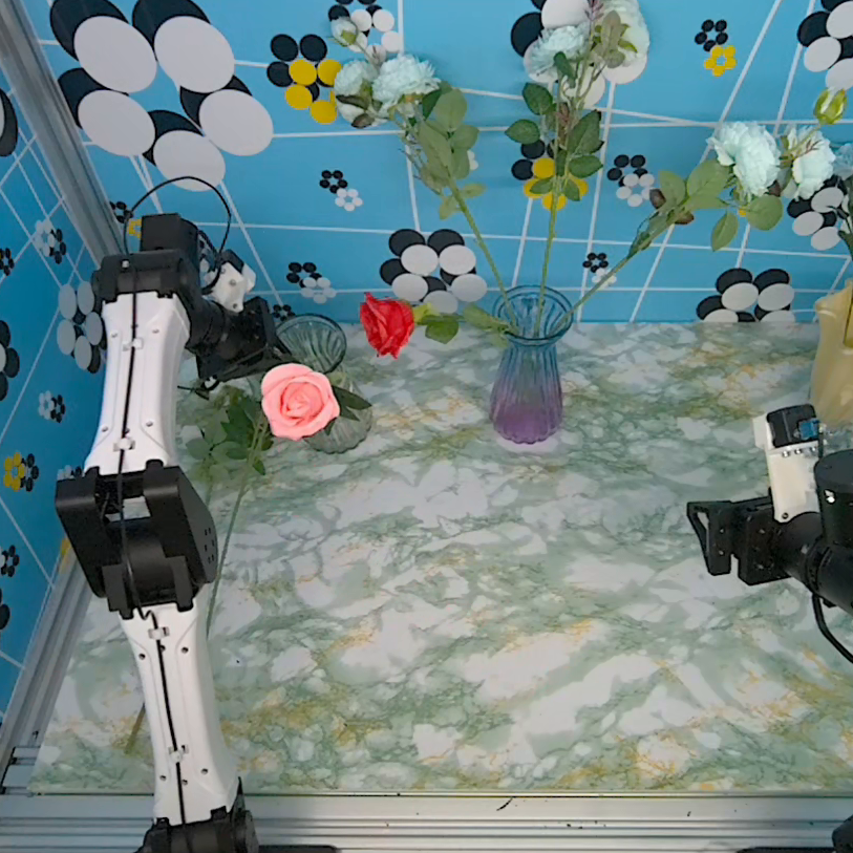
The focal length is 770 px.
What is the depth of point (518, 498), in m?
1.046
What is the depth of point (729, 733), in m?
0.848
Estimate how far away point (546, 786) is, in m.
0.819
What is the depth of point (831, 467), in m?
0.556
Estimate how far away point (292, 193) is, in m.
1.074
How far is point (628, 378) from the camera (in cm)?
118.2
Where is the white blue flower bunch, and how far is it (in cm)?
(749, 171), 75.2 cm
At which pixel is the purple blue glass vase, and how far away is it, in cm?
(529, 387), 107.7 cm
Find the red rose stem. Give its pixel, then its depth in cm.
(446, 326), 88.4 cm
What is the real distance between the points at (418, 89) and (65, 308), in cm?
56.7
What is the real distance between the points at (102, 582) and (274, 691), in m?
0.332
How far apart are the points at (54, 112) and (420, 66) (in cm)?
46.3
